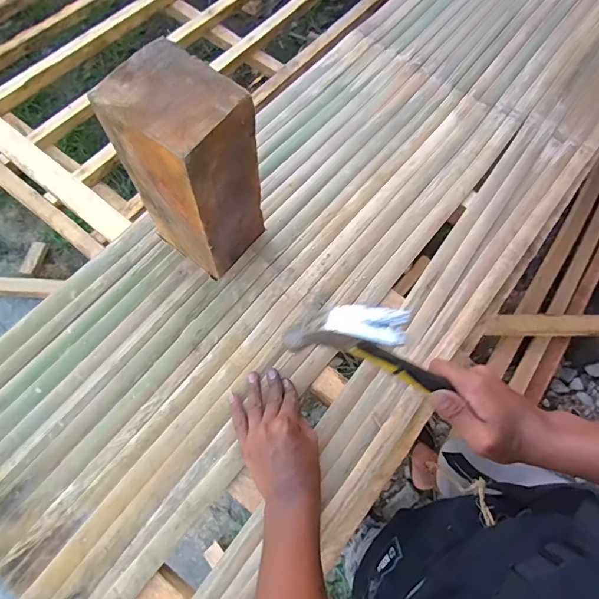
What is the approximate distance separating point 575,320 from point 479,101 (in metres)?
0.925

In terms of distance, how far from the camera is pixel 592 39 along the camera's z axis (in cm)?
77.1

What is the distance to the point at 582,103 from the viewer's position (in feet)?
2.378

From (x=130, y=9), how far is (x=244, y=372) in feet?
5.271

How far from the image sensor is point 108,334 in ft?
1.769

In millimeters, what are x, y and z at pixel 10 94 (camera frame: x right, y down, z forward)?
(-882, -625, 1288)

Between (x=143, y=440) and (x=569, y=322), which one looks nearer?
(x=143, y=440)

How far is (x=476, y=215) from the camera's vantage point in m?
0.624

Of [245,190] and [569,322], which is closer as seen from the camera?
[245,190]

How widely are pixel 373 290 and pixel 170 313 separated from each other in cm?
27.3

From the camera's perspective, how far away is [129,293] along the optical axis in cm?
55.7

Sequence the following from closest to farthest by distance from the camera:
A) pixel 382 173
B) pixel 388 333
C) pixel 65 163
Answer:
pixel 388 333 < pixel 382 173 < pixel 65 163

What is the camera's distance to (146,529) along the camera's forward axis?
0.461m

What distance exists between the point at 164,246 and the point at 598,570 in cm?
56.0

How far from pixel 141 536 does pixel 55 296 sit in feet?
1.038

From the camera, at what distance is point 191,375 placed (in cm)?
52.7

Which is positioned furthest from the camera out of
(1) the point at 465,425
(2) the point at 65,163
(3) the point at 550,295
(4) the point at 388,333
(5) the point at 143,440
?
(3) the point at 550,295

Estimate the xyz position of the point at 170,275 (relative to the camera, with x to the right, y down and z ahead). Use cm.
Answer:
(-17.6, -3.3, 57.4)

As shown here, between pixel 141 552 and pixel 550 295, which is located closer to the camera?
pixel 141 552

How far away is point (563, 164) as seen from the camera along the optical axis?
0.676m

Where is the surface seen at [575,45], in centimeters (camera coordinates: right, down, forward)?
(50.0, -46.0, 76.5)

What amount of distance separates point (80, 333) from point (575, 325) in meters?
1.404

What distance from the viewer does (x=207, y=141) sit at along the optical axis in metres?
0.372
